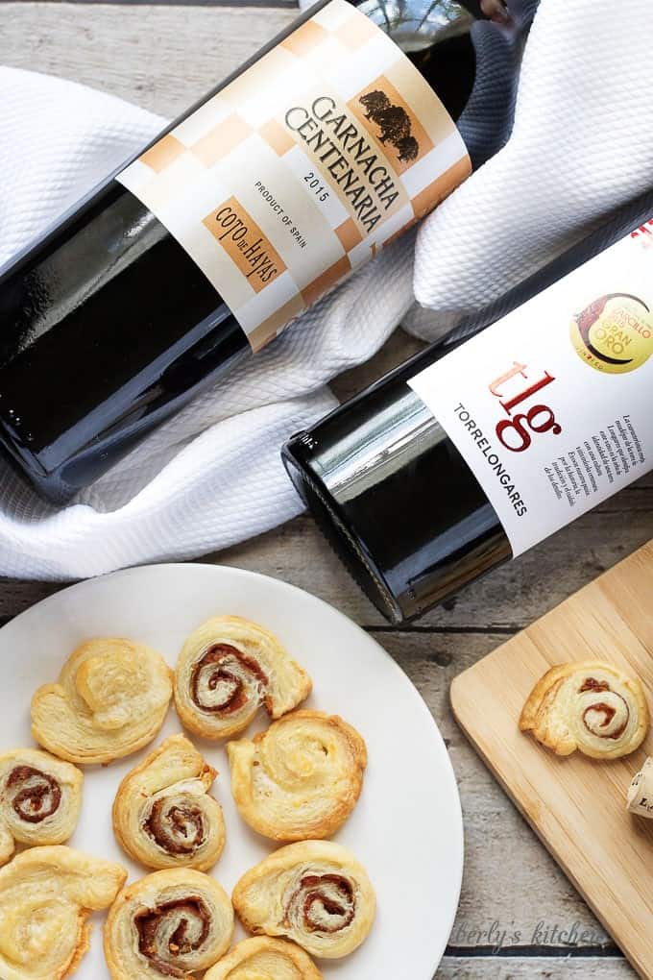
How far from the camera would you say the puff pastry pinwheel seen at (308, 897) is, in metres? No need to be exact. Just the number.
0.54
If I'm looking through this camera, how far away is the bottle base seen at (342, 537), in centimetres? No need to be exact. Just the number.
57
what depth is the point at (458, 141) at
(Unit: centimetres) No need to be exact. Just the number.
53
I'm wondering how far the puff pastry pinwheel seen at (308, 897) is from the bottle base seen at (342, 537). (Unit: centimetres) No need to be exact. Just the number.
13
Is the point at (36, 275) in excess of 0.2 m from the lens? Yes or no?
yes
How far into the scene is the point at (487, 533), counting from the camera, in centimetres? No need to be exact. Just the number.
53
